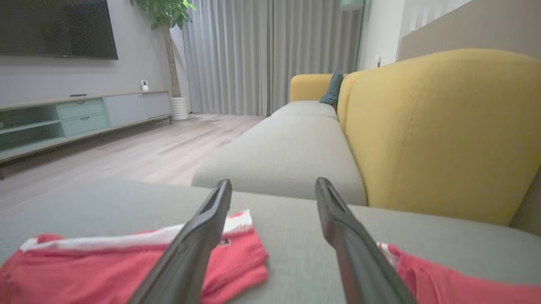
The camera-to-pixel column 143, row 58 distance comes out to 9.3 feet.
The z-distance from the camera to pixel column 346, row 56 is 10.7 feet.
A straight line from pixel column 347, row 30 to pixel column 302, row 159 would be 11.0 feet long.
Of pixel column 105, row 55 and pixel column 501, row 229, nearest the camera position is pixel column 501, row 229.
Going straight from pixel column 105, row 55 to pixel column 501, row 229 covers 10.8 feet.
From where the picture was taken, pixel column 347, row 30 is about 10.2 feet away.
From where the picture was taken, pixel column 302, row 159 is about 2.3 feet away.
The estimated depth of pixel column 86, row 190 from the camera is 1.6 feet.
